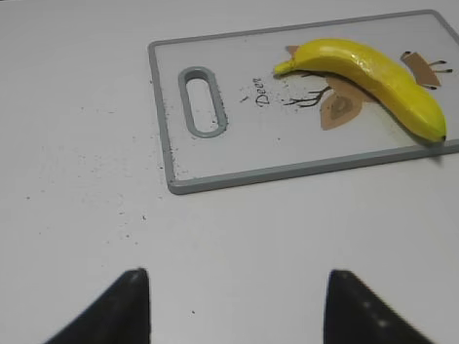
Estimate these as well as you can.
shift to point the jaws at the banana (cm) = right: 12.6 and up: 1.3
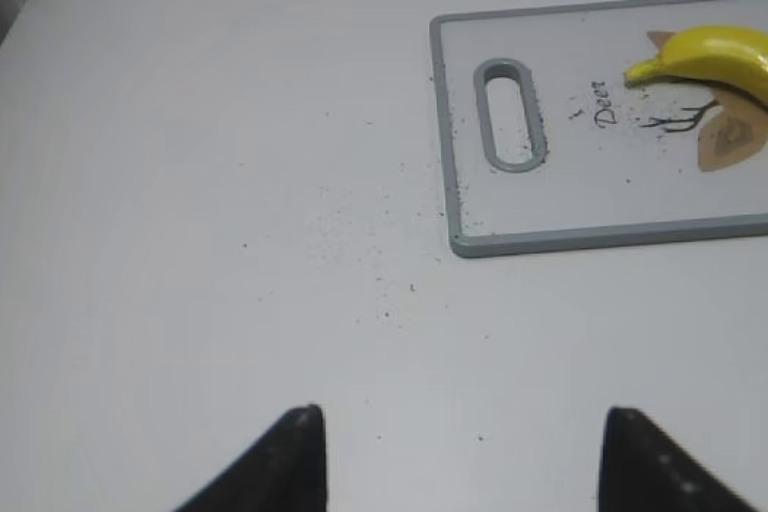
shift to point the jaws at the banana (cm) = right: 18.8 and up: 3.6
